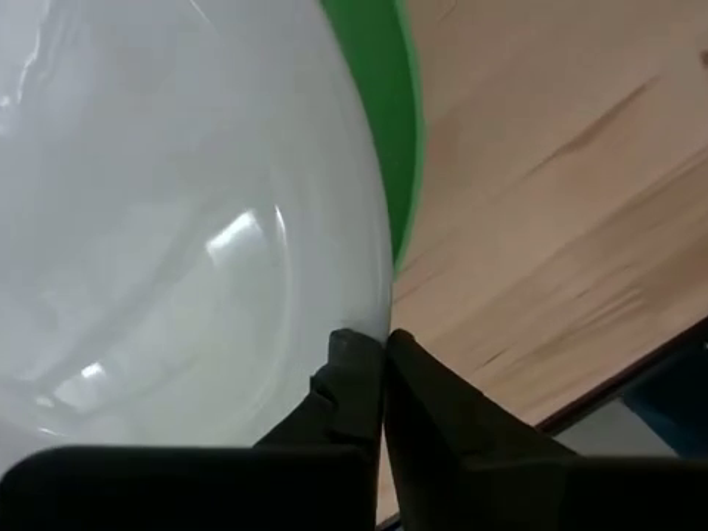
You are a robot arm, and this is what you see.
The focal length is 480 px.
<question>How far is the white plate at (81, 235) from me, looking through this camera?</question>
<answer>Roughly 0.176 m.</answer>
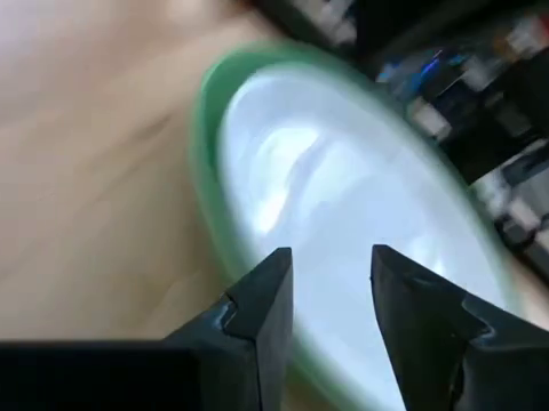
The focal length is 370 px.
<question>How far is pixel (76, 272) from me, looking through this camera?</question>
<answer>Roughly 0.131 m.</answer>
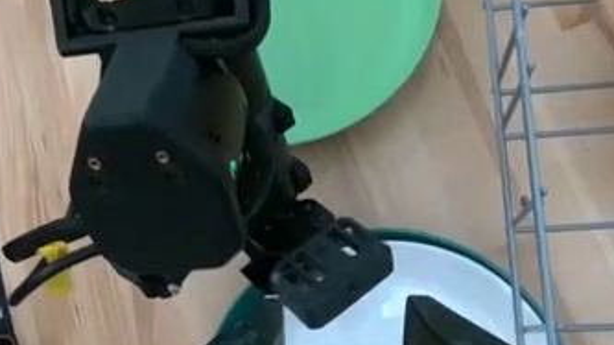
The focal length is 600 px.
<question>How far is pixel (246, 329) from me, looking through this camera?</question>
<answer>Roughly 0.085 m.</answer>
